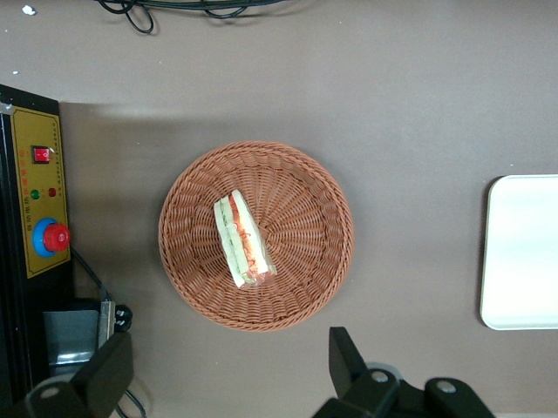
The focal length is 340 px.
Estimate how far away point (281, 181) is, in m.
0.536
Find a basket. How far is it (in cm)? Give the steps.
Location: (297, 204)
Edge pixels: (188, 168), (325, 304)
Apparent size = sqrt((325 - 188)^2 + (304 - 168)^2) = 193 px
True size ≈ 29.2 cm
Depth = focal length * true size / apparent size = 340 * 29.2 / 193 = 51.4 cm
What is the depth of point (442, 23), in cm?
51.9
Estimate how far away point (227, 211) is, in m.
0.505
